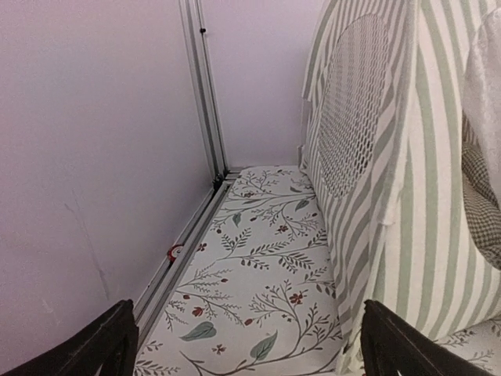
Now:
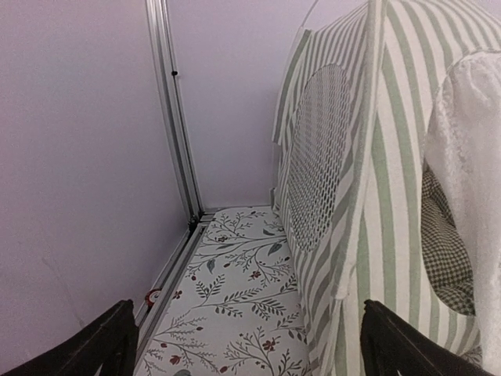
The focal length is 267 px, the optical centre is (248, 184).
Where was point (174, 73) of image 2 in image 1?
[203, 30]
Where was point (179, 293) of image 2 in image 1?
[204, 245]
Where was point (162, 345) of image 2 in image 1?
[185, 296]
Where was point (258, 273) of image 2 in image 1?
[285, 228]
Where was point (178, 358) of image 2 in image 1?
[201, 310]
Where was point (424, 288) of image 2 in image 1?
[463, 232]
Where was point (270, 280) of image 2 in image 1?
[297, 234]
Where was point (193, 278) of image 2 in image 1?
[219, 231]
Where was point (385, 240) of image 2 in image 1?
[428, 172]
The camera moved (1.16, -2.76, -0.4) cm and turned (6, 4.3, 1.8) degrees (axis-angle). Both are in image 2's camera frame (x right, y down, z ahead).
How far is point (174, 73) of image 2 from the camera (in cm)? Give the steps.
Same point in image 1: (203, 30)
Lens distortion: too large to triangulate
Estimated depth ≈ 45.6 cm
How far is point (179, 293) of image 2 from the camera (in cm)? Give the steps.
Same point in image 1: (204, 245)
Lens distortion: too large to triangulate
Estimated depth ≈ 32.1 cm
